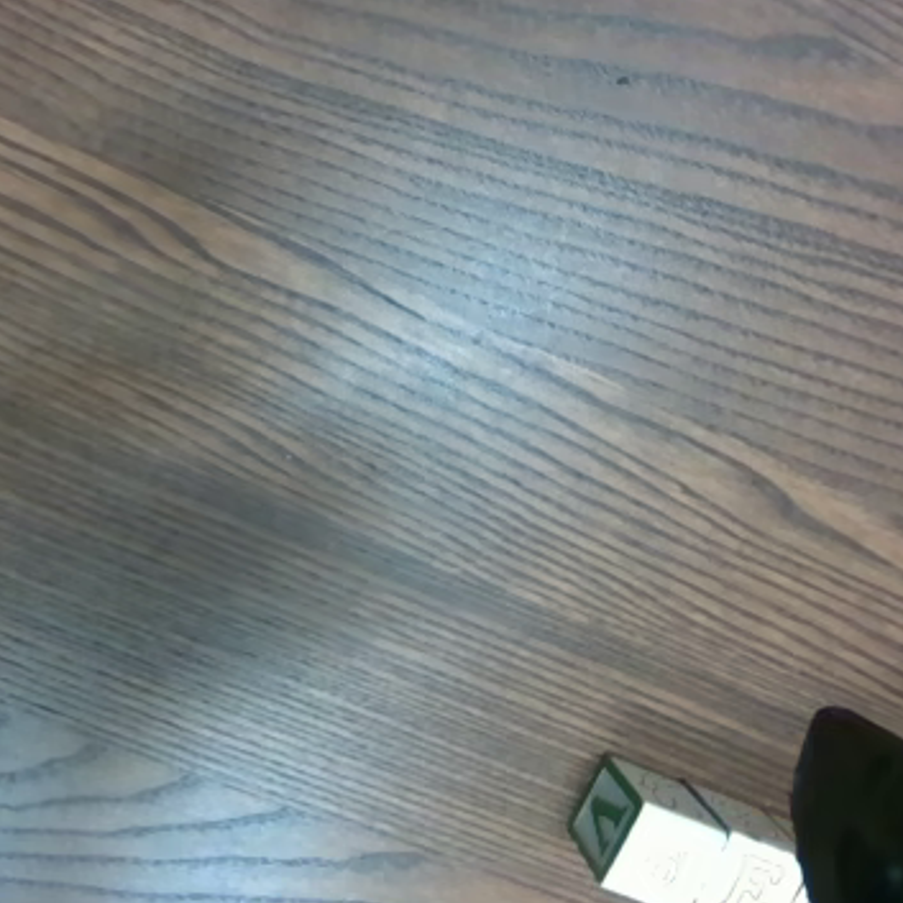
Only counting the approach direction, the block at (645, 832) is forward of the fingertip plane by 4.0 in.
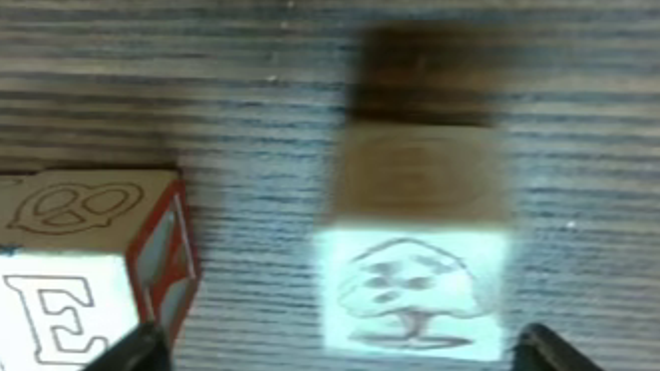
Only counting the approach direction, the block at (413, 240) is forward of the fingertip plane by 0.4 in.
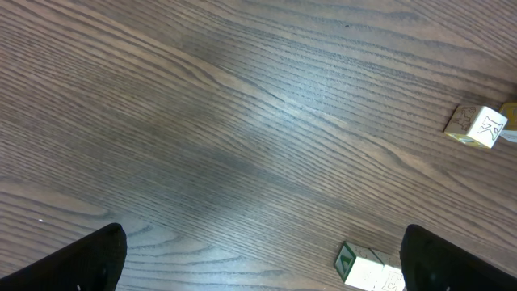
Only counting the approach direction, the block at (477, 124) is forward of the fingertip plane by 5.9 in.
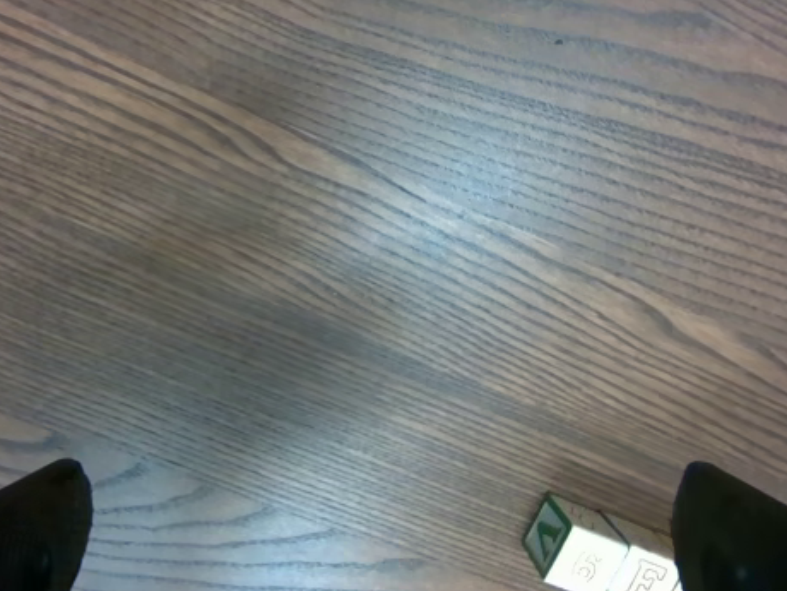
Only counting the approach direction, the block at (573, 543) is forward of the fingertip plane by 4.0 in.
